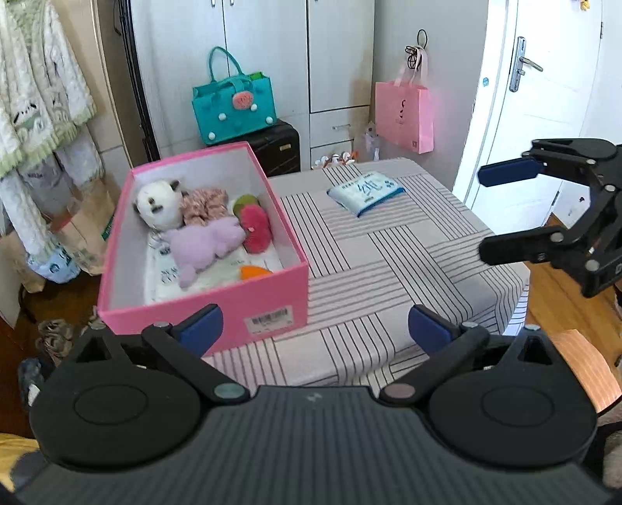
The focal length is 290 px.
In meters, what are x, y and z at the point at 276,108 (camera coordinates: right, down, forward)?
(-0.159, -0.579, 1.183)

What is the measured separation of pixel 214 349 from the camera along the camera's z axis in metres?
0.289

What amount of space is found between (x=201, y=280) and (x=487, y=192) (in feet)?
3.845

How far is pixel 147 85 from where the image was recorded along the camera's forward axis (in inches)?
34.03

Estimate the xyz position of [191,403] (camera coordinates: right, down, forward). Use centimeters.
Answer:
(-2.6, 3.5, 5.1)

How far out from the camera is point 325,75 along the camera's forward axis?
116.4 cm

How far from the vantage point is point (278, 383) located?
27.4 cm

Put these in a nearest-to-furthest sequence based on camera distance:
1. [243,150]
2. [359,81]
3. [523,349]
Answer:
[523,349], [243,150], [359,81]

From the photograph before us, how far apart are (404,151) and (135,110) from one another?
4.242 feet

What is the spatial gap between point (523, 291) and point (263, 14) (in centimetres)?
121.4

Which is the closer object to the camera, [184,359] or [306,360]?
[184,359]

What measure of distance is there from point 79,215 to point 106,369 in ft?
3.732

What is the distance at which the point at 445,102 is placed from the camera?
894 mm

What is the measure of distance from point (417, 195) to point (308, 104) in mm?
909

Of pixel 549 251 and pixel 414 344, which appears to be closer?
pixel 549 251

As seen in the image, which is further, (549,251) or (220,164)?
(220,164)

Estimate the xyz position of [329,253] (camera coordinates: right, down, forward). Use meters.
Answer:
(0.024, 0.020, 0.414)

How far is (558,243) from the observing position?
4.16 inches

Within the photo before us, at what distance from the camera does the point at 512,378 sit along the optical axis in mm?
55

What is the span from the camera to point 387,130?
1.178 meters

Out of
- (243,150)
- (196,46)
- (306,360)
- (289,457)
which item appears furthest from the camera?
(196,46)

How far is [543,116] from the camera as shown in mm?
859

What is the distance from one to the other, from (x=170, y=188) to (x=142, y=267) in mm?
124
